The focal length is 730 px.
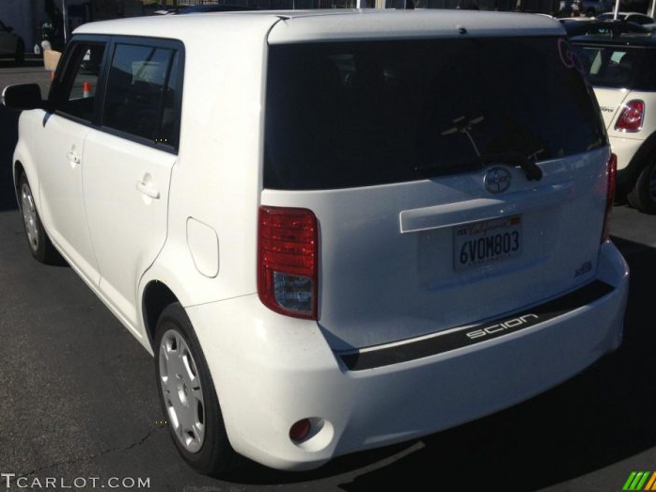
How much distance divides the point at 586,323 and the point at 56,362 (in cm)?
277

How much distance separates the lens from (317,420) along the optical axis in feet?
8.24

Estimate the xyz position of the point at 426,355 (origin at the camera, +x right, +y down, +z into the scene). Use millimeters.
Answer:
(347, 385, 2588)

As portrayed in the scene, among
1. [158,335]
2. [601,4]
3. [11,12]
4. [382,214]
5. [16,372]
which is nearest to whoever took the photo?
[382,214]

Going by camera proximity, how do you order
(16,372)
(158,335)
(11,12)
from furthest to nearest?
(11,12) → (16,372) → (158,335)

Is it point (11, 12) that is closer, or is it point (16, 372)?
point (16, 372)

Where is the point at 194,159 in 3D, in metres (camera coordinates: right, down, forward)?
(-0.50, -0.32, 2.75)

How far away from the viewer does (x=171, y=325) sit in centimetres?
295

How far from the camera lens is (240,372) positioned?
2531 mm

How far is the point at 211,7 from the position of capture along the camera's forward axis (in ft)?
63.3

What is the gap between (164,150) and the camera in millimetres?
3013

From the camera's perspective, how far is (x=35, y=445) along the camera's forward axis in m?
3.29

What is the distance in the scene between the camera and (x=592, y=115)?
10.5 feet

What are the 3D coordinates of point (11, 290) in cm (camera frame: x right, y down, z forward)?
(-216, 30, 507)

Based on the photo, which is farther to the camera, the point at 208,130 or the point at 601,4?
the point at 601,4

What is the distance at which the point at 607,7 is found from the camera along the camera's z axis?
4423 centimetres

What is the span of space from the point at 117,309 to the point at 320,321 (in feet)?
5.07

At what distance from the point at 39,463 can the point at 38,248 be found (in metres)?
2.56

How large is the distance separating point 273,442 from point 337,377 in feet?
1.10

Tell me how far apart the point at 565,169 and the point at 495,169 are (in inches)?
16.6

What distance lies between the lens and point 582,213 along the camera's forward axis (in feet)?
10.1

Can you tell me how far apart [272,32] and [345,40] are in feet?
0.82
